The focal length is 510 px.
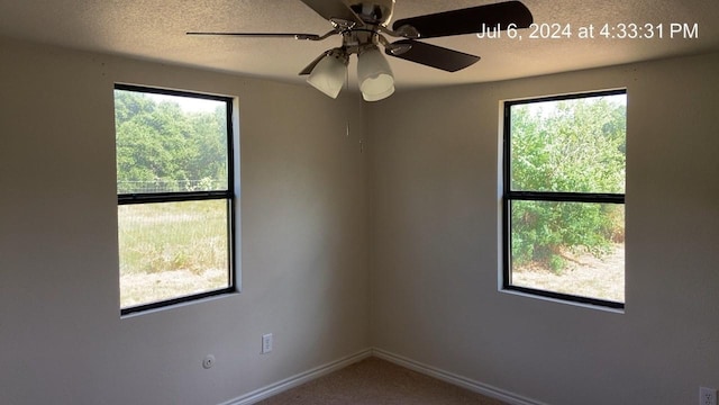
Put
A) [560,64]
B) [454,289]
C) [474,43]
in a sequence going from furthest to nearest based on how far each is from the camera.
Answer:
[454,289]
[560,64]
[474,43]

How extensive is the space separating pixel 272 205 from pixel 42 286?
1.47 m

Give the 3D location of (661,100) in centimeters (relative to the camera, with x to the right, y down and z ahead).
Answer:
(166, -56, 279)

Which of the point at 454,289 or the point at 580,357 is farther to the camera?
the point at 454,289

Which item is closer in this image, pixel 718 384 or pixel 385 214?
pixel 718 384

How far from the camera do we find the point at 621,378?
297cm

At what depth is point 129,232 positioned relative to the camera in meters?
2.90

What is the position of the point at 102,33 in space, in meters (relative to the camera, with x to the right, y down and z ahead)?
(-1.14, -0.75, 2.24)

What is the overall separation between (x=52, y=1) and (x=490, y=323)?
10.1ft

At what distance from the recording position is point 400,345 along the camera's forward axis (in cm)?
413

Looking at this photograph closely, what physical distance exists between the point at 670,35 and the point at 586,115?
2.90 feet

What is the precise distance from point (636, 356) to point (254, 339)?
238 centimetres

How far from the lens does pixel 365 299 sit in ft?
14.0

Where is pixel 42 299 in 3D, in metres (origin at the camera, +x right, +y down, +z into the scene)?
(-1.59, 0.49, 2.55)

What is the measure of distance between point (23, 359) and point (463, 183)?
9.25 feet

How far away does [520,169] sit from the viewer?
3449 mm

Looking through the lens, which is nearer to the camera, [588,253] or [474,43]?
[474,43]

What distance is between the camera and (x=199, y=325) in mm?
3178

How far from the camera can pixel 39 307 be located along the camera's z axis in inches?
100

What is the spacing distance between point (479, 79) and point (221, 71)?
1663mm

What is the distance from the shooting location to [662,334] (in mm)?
2820

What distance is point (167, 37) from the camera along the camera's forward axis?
7.58ft

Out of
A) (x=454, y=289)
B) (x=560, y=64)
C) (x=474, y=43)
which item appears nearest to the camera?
(x=474, y=43)
